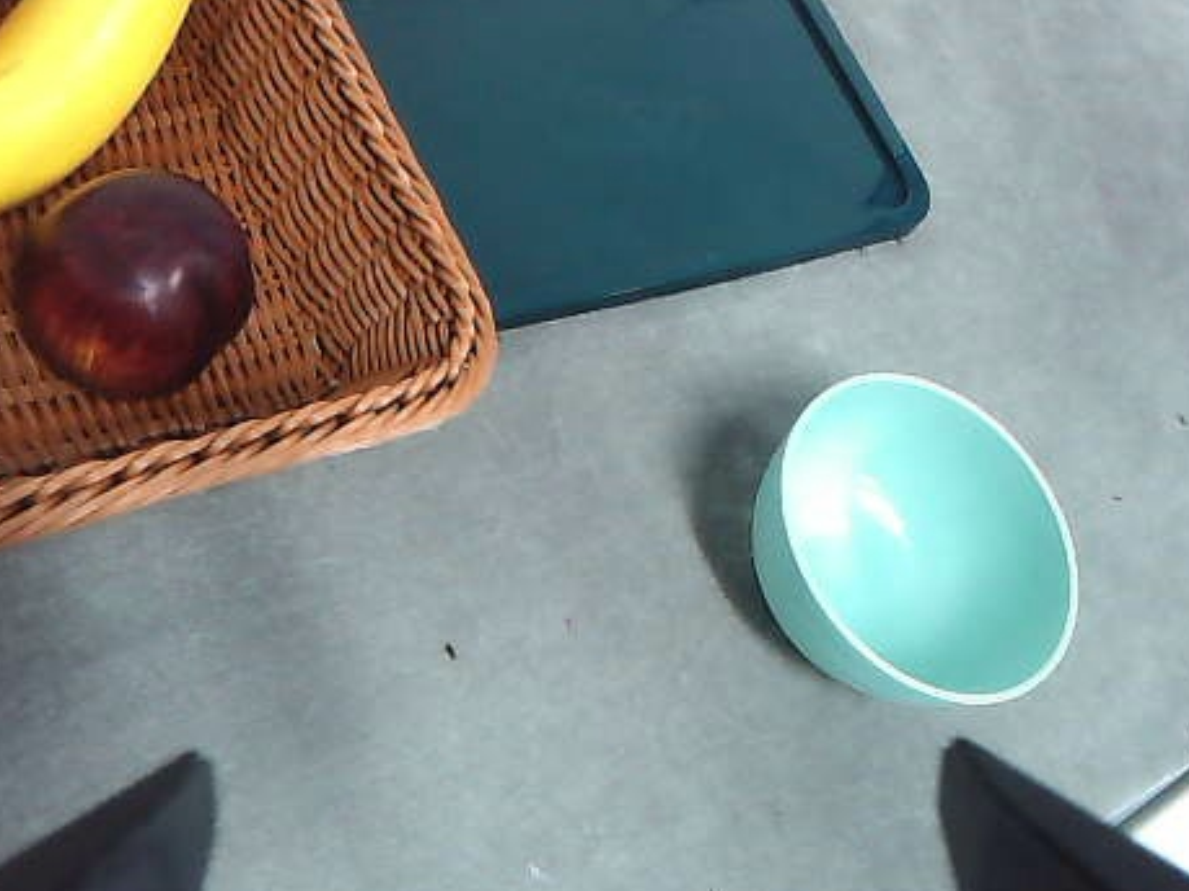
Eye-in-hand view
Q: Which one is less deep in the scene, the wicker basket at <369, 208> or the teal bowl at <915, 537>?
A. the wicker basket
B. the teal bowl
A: A
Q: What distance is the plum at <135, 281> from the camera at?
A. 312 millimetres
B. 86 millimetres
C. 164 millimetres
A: A
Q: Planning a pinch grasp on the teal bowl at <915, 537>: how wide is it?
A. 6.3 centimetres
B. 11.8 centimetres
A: B
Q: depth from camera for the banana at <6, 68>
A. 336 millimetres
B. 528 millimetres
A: A
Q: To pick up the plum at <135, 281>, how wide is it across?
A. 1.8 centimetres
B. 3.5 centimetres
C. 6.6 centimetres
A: C
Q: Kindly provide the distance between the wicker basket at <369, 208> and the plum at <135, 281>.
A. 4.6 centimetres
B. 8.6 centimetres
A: B
